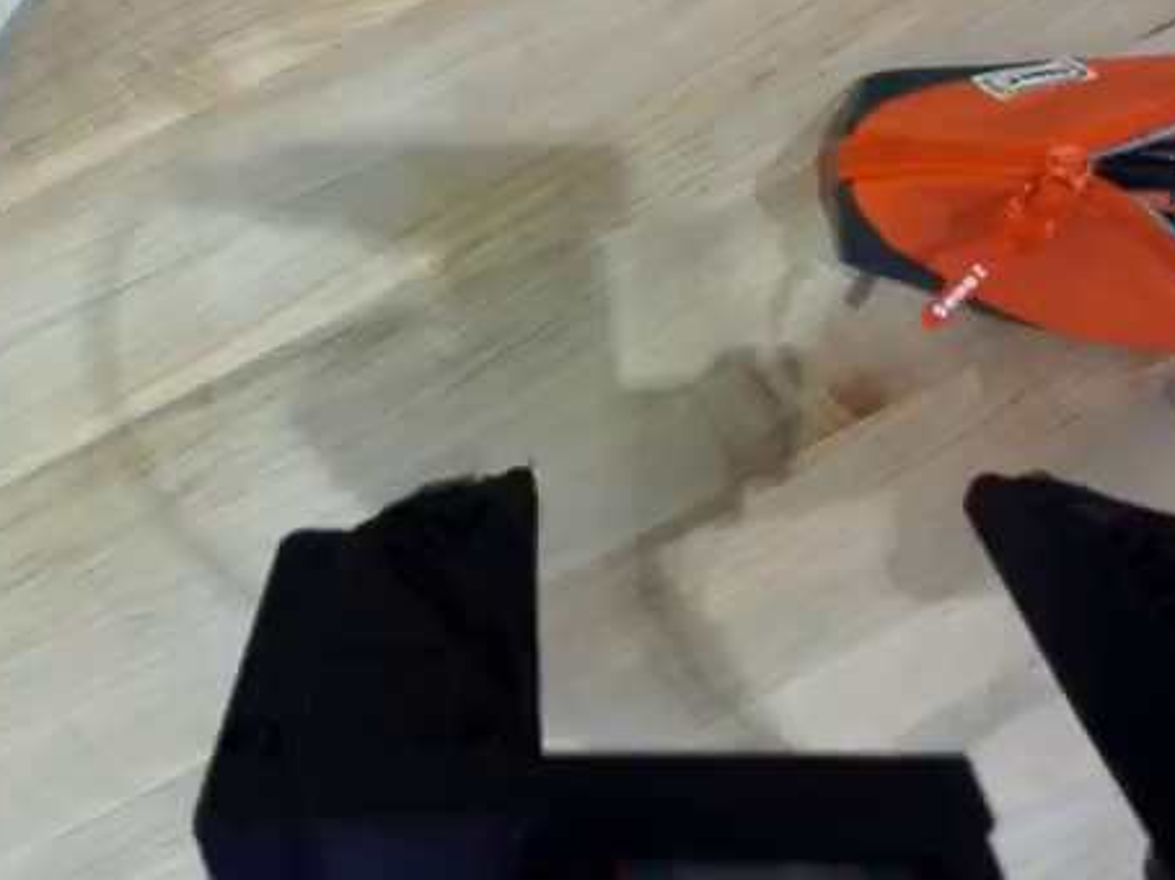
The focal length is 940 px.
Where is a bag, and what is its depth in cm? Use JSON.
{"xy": [989, 216], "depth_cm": 32.0}
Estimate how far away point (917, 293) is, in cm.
39.7
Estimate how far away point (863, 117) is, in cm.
36.2
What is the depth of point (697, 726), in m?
0.411
